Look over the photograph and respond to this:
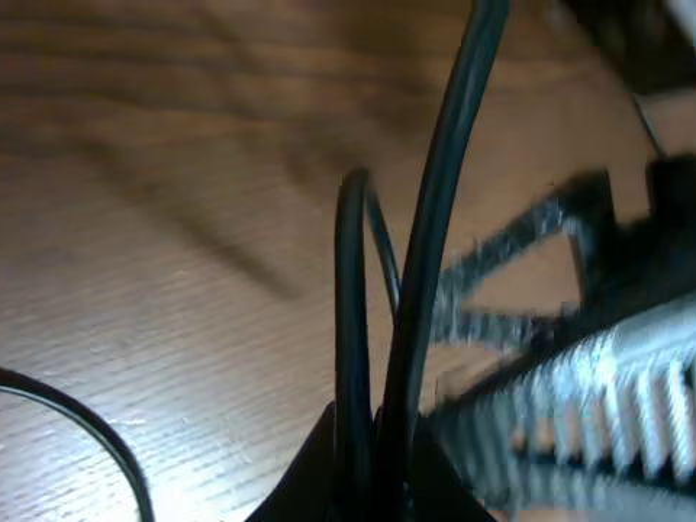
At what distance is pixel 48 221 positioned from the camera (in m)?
0.17

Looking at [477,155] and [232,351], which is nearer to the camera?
[232,351]

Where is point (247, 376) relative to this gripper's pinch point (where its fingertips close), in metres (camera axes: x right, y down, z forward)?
(-0.048, 0.017, 0.116)

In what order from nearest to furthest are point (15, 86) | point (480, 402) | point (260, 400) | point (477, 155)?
point (480, 402) < point (15, 86) < point (260, 400) < point (477, 155)

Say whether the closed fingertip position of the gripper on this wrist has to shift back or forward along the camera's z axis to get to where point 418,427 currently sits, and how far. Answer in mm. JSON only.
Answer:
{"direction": "back", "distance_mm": 17}

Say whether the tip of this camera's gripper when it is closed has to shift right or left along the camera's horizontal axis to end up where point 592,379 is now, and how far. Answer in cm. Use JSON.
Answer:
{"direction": "right", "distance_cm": 3.7}

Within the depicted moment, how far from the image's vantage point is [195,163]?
0.650 ft

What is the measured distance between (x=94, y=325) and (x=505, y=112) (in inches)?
9.75

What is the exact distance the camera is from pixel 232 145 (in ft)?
0.68

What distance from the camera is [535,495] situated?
3.41 inches

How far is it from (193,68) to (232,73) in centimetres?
1.6

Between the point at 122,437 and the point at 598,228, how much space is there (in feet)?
0.62

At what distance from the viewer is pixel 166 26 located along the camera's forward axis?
0.19m

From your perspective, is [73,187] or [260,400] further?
[260,400]

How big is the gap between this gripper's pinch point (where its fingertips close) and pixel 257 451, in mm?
138

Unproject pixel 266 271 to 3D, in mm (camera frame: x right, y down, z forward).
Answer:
(-37, 5, 214)

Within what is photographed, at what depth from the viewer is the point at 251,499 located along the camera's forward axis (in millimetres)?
214

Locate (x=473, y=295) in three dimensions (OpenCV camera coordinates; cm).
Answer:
(7.4, 2.0, 27.5)

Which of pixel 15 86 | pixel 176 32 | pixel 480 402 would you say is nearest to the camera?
pixel 480 402

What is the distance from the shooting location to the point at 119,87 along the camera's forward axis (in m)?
0.18

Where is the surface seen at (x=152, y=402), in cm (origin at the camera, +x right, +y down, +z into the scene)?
(-7.8, 5.7, 19.3)

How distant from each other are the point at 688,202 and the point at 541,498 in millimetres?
76

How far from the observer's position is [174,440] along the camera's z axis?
19.7cm

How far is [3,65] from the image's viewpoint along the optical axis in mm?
167

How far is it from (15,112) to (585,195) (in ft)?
0.64

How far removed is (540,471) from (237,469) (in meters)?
0.16

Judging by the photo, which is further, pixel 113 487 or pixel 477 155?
pixel 477 155
